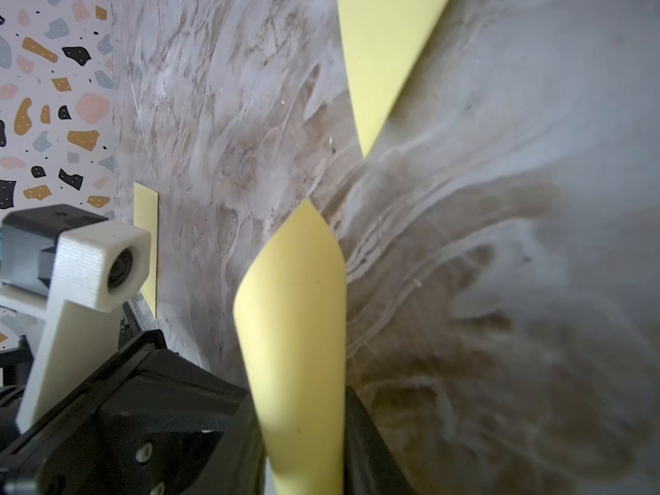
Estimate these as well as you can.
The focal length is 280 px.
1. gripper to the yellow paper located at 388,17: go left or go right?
right
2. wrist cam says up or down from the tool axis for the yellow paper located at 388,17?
up
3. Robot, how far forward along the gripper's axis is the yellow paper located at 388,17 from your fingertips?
about 3.3 centimetres
